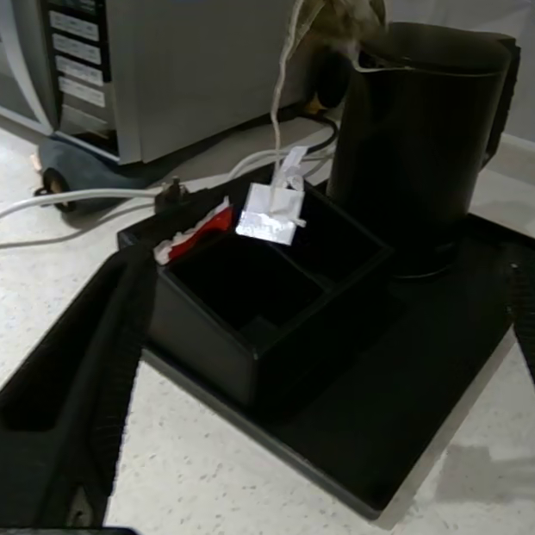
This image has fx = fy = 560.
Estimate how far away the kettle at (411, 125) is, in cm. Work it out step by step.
Physical size ≈ 12.0 cm
Edge pixels: (346, 101), (486, 154)
Apparent size = sqrt((486 - 346)^2 + (154 - 101)^2) = 150 px
Distance from the camera = focal length * physical size / apparent size = 560 * 12.0 / 150 = 44.8 cm
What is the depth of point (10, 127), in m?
0.679
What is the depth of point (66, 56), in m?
0.541
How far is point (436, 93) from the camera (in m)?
0.399
